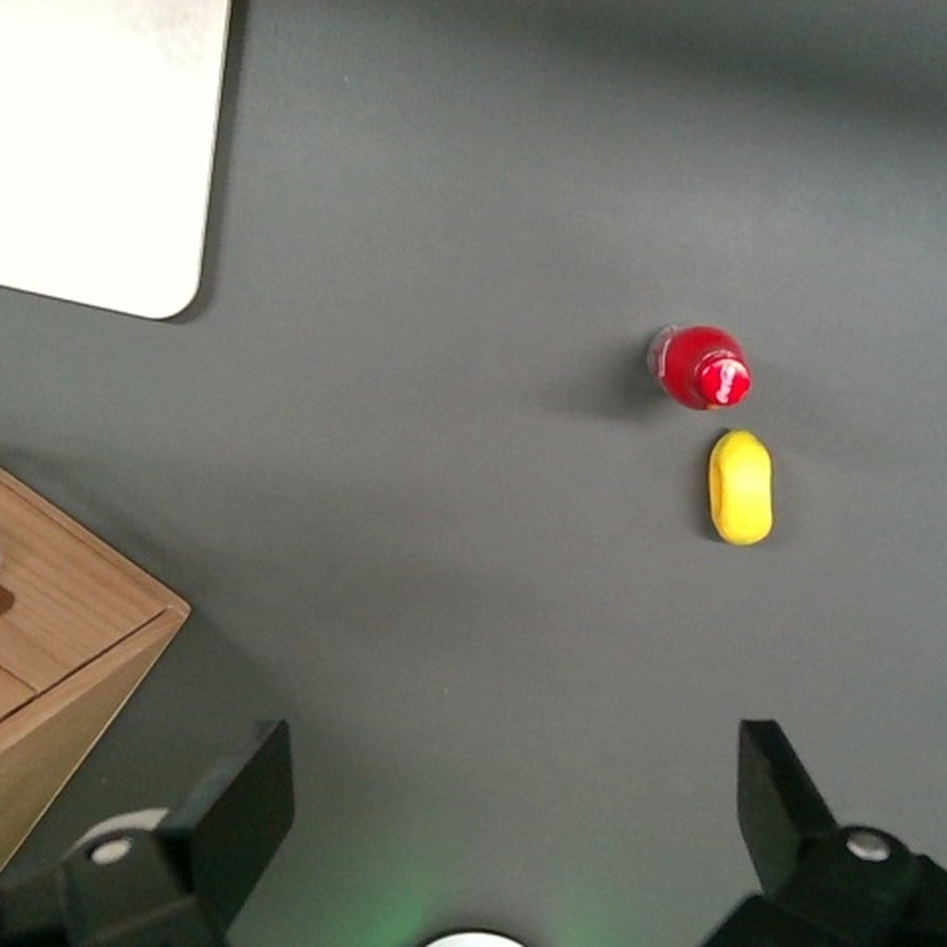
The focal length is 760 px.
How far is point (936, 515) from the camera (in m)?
0.592
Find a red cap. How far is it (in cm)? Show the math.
Location: (723, 375)
Edges: (697, 380), (750, 380)
Apparent span = 750 - 697 = 53 px
True span: about 2.8 cm
Depth = focal length * true span / apparent span = 760 * 2.8 / 53 = 40.2 cm
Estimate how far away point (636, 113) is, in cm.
53.4
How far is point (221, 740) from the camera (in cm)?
64.4
